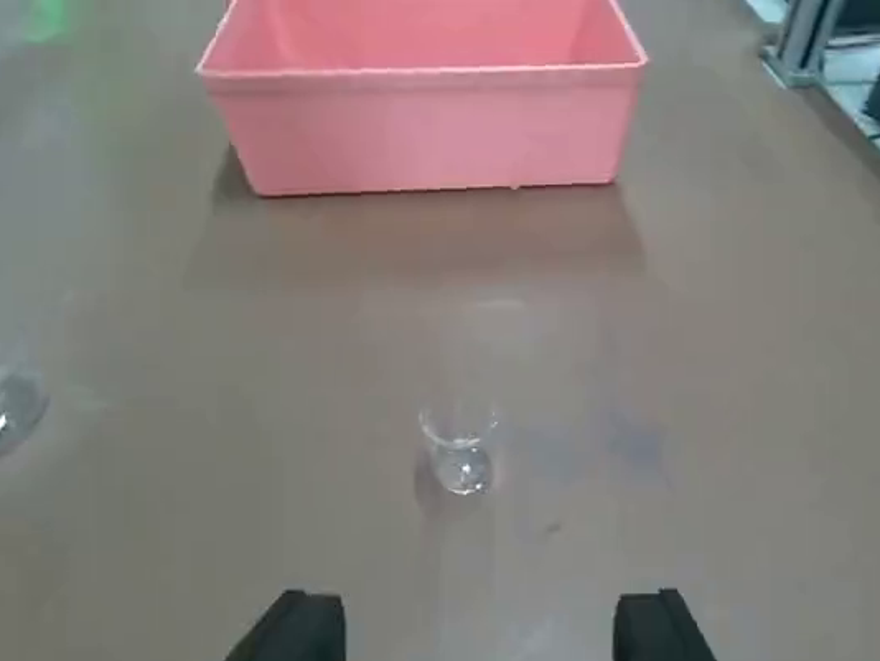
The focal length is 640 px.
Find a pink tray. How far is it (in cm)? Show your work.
Location: (341, 94)
Opposite edges: (211, 98), (635, 98)
Apparent size = 635 - 211 = 424 px
Actual size ~ 30.5 cm
Depth = focal length * actual size / apparent size = 640 * 30.5 / 424 = 46.0 cm
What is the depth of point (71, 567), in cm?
31.1
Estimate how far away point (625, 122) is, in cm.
49.5
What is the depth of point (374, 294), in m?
0.45
